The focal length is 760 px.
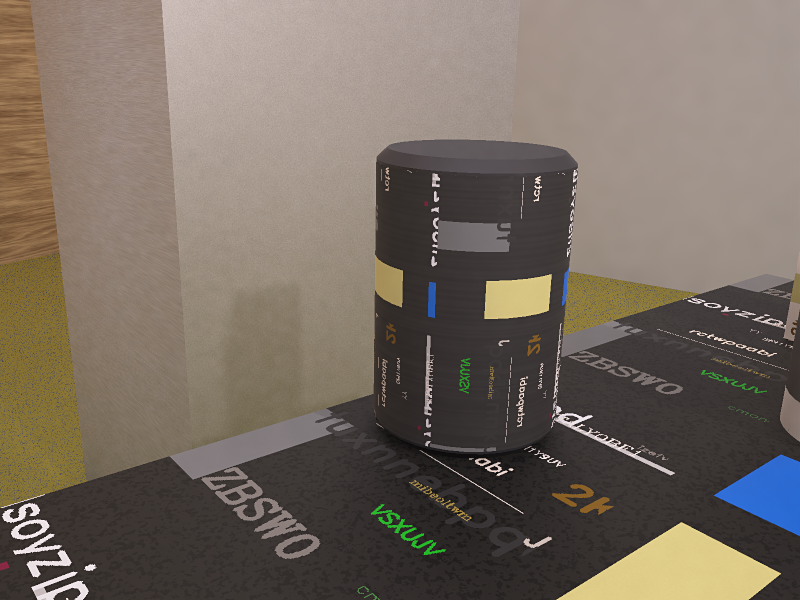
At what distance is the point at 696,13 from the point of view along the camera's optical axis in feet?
8.019

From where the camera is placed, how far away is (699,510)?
0.827ft

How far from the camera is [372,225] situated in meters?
1.031

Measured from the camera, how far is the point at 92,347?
121.7cm

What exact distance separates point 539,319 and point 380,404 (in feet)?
0.233

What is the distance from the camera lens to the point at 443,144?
29.1 centimetres

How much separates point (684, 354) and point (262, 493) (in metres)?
0.236

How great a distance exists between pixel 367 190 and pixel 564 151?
747 mm

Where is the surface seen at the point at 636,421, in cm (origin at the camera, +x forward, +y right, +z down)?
(31.4, 9.8, 5.0)

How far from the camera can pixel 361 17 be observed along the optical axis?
3.083 feet

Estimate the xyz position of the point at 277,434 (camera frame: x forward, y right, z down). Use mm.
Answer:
(297, -48, 53)

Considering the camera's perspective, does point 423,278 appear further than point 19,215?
No

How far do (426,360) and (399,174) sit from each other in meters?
0.066

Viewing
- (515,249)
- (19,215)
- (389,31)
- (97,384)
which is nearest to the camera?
(515,249)

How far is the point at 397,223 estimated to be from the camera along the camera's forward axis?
10.43 inches

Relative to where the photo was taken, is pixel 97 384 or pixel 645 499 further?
pixel 97 384

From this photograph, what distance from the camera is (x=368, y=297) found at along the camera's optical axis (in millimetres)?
1058
